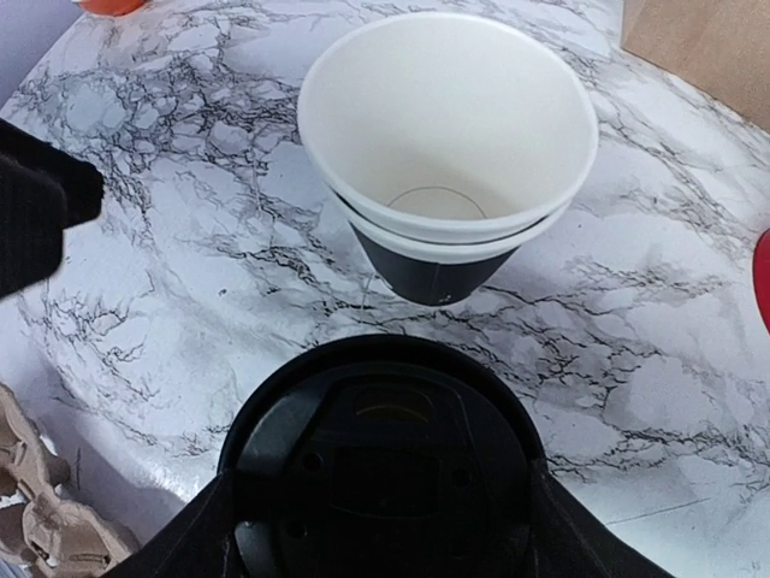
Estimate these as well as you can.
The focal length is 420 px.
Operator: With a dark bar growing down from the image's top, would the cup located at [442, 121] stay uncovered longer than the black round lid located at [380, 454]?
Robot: no
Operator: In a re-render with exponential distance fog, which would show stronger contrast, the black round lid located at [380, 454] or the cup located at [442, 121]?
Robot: the black round lid
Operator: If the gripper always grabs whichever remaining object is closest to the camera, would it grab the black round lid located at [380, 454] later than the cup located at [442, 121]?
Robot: no
